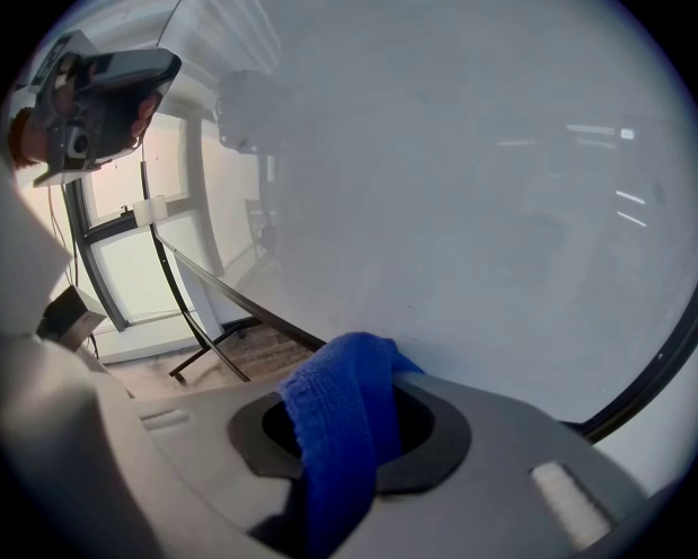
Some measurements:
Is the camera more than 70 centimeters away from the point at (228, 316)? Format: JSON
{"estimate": true}
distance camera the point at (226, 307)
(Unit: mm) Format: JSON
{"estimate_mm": 1029}
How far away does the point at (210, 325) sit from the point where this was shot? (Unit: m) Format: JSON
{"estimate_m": 0.984}
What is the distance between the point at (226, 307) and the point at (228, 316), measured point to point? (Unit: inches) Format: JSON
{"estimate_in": 2.9}
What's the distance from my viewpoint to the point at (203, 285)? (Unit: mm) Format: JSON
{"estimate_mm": 901}
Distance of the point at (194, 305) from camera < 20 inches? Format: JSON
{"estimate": false}
